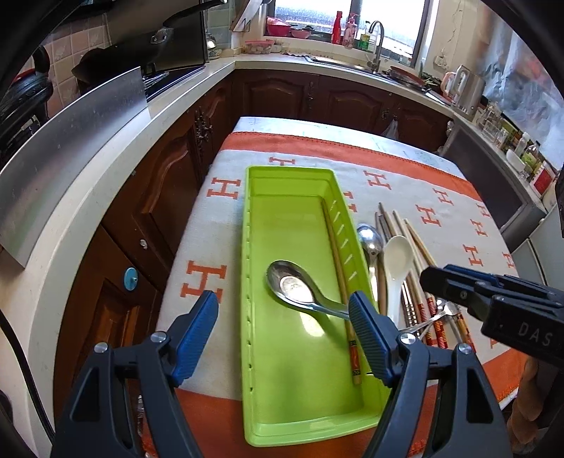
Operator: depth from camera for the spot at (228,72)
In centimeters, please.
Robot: Roughly 58.2 centimeters.
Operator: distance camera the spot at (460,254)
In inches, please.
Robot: 10.9 inches.
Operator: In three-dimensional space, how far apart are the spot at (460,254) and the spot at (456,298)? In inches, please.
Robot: About 10.4 inches apart.
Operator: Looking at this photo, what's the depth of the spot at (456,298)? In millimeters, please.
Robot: It's roughly 101 millimeters from the lens.
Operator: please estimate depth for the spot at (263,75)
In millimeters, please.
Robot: Its depth is about 701 millimeters.
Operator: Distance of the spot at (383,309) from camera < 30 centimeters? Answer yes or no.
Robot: Yes.
